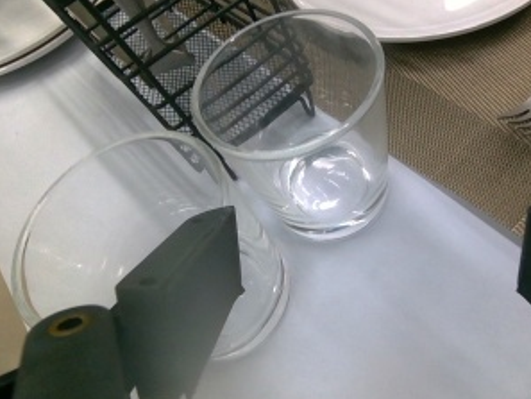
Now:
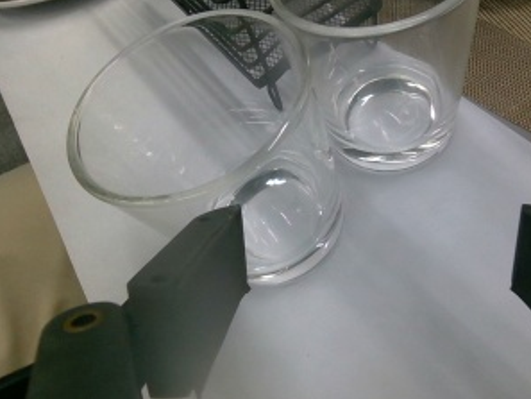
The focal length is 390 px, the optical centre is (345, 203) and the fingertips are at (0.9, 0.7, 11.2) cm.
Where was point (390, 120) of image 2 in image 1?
[330, 186]
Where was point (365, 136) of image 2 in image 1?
[307, 208]
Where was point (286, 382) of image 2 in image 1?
out of view
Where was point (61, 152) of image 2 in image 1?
[14, 231]
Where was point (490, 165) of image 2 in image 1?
[422, 227]
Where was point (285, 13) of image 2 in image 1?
[205, 133]
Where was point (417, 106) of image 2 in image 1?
[352, 175]
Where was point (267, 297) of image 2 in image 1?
[225, 370]
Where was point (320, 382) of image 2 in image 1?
out of view
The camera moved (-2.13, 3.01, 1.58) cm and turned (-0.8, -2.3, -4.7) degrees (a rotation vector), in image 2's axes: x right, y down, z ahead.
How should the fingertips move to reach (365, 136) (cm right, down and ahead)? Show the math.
Same point in image 1: (307, 208)
Lens distortion: small
With the camera's turn undone = (307, 208) rotated by (0.8, 2.3, 4.7) degrees = (323, 200)
Shift in y = 200 − 136 = 64 px
Pixels from centre = 200 − 203 = -3 px
Depth = (focal length × move down − pixels from centre × move ahead) ÷ shift = (390 × 3.01 − (-3) × 1.58) ÷ 64 = (1173.9 − (-4.74)) ÷ 64 = 1178.64 ÷ 64 = 18.4 cm
Right of the camera = (x − centre x) × depth ÷ focal length = (365 − 345) × 18.4 ÷ 390 = 0.9 cm
Down from the camera = (y − centre y) × depth ÷ focal length = (136 − 203) × 18.4 ÷ 390 = -3.2 cm
Offset = (right, down, depth) − fingertips = (0.9, -3.2, 18.4) − (0.9, 0.7, 11.2) = (0.0, -3.9, 7.2) cm
If I closed now, would that point be between the fingertips? no
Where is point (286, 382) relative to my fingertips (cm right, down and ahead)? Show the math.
Same point in image 1: out of view, so can't triangulate
Depth by eye ≈ 14.9 cm
Right of the camera = (x − centre x) × depth ÷ focal length = (286 − 345) × 14.9 ÷ 390 = -2.3 cm
Down from the camera = (y − centre y) × depth ÷ focal length = (382 − 203) × 14.9 ÷ 390 = 6.8 cm
Offset = (right, down, depth) − fingertips = (-2.3, 6.8, 14.9) − (0.9, 0.7, 11.2) = (-3.2, 6.1, 3.7) cm
If I closed now, would that point be between the fingertips? no
